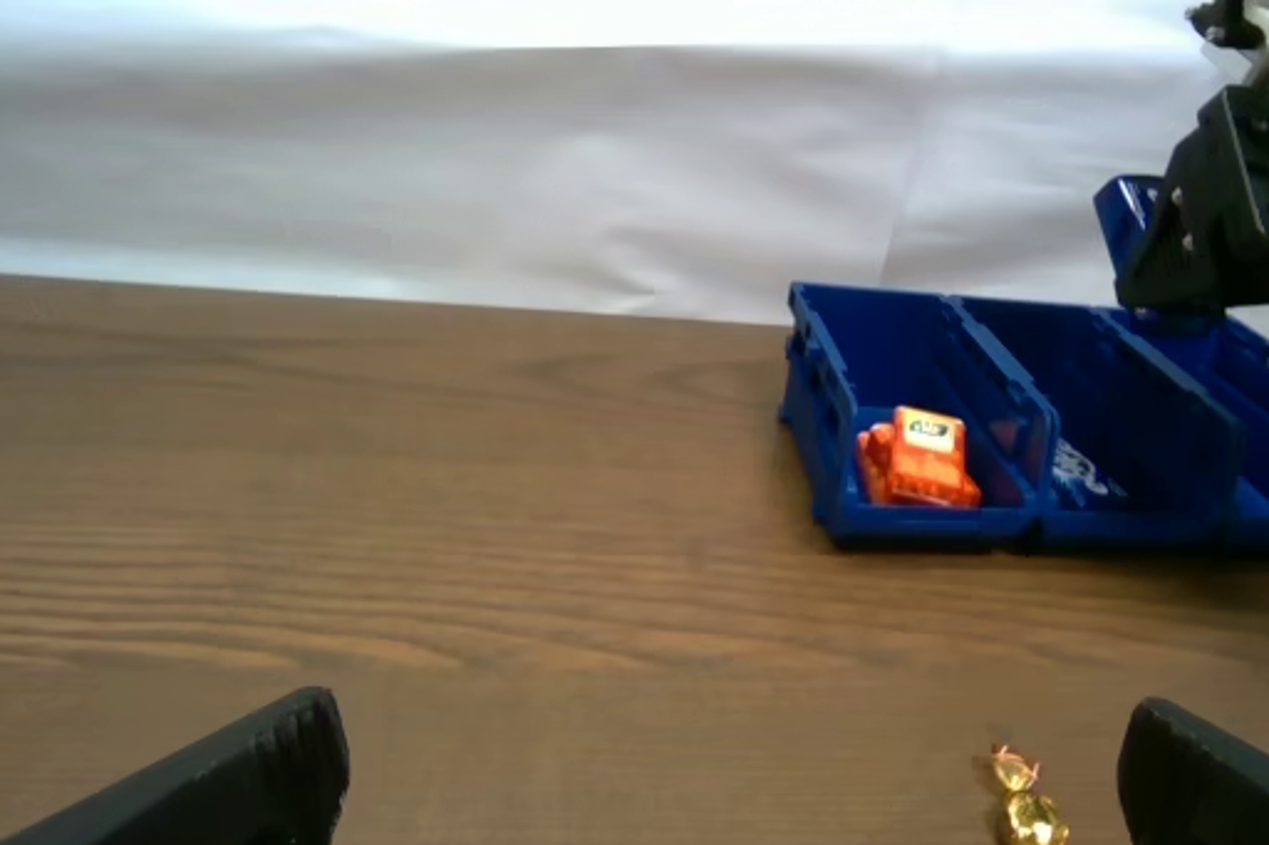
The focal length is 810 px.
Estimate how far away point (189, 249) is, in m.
0.557
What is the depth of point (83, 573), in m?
0.332
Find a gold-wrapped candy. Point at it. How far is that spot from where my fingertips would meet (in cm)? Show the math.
Where the fingertips would meet: pixel (718, 745), depth ≈ 9.6 cm
Gold-wrapped candy: pixel (1034, 831), depth ≈ 26.8 cm
Forward = object depth − fingertip depth = 26.8 − 9.6 = 17.2 cm
Right of the fingertips ≈ 10.7 cm
Down from the fingertips ≈ 9.3 cm
Distance = √(forward² + right² + down²) = √(17.2² + 10.7² + 9.3²) = 22.3 cm
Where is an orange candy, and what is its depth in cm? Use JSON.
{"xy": [908, 449], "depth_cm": 39.8}
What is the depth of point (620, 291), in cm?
60.0
